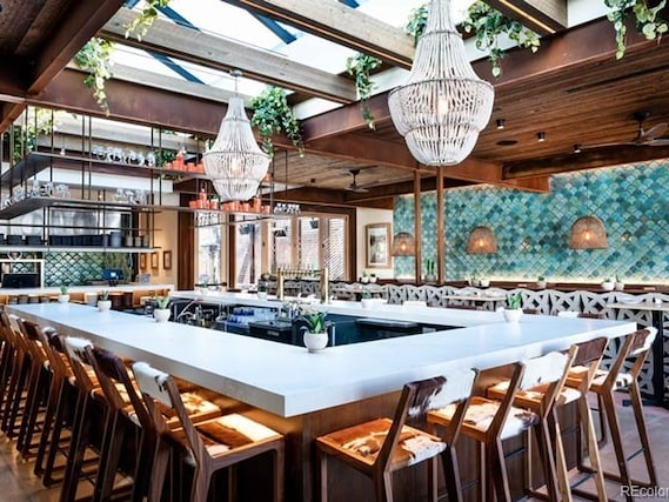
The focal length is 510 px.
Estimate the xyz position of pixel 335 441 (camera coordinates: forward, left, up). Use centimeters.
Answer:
(192, 0, -72)

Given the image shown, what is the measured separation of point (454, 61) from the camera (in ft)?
9.34

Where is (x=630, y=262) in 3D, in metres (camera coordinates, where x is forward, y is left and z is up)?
(7.87, -4.53, -0.18)

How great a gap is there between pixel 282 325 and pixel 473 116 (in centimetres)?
207

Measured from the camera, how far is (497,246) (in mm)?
9453

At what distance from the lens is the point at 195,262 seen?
1092 cm

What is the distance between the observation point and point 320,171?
853 cm

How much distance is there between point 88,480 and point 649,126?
667 cm

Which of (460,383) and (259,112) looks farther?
(259,112)

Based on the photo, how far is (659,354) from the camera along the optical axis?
5073mm

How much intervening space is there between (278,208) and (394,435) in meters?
5.54

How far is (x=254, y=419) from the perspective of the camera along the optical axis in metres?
2.20

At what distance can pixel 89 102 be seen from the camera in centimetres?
421

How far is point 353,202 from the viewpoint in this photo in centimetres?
1114

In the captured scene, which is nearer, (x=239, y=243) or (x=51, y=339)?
(x=51, y=339)

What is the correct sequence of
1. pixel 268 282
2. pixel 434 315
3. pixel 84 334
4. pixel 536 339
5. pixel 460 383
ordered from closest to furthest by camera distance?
pixel 460 383 → pixel 536 339 → pixel 84 334 → pixel 434 315 → pixel 268 282

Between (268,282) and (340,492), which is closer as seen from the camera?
(340,492)

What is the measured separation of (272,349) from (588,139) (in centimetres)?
594

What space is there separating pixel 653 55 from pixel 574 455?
118 inches

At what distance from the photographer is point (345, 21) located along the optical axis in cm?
333

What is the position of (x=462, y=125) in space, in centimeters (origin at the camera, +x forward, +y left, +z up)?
(295, -74, 73)

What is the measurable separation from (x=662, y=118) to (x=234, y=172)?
4809 mm

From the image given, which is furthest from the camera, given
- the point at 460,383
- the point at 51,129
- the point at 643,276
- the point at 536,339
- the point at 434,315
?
the point at 643,276
